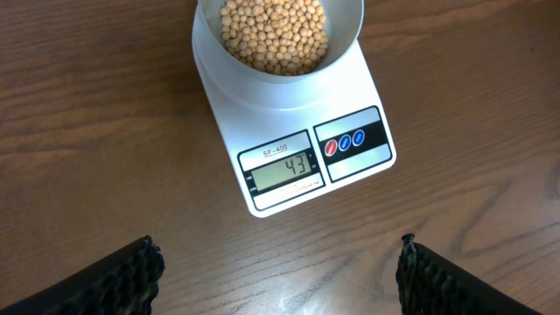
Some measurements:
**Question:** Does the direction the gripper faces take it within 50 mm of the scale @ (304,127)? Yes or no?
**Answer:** Yes

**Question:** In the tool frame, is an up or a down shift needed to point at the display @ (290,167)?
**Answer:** Down

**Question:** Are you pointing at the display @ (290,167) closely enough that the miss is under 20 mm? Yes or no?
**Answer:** No

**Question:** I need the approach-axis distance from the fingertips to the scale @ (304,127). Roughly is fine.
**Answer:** Approximately 173 mm

